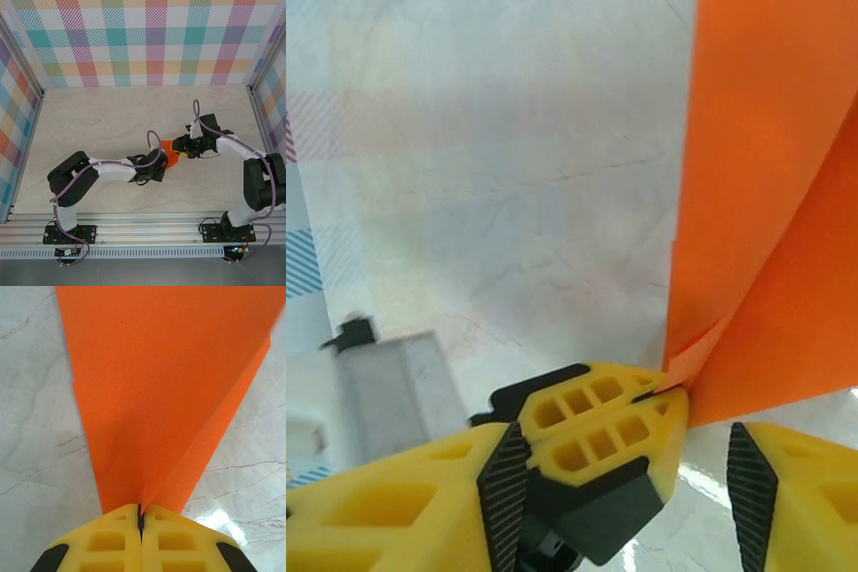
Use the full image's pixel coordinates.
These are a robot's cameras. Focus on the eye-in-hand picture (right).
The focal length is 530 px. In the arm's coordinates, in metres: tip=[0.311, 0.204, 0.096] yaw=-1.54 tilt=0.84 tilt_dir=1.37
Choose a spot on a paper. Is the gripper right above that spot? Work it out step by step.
Paper: at (841, 192)
Going straight down, the gripper lands at: (854, 310)
Offset right in the picture ~ -0.007 m
Offset up in the picture ~ 0.032 m
Picture right, in the arm's axes = (cos(yaw), sin(yaw)) = (cos(-1.54), sin(-1.54)) = (0.031, -1.000)
Picture up, in the arm's axes = (-sin(yaw), cos(yaw)) = (1.000, 0.031)
Move = offset right * picture right + offset up * picture up = -0.007 * (0.031, -1.000) + 0.032 * (1.000, 0.031) = (0.032, 0.008) m
Target = tip + move = (0.311, 0.204) + (0.032, 0.008) = (0.343, 0.212) m
Length of the move = sqrt(0.032**2 + 0.008**2) = 0.033 m
Lined up (within 0.02 m)? 0.033 >= 0.02, so no
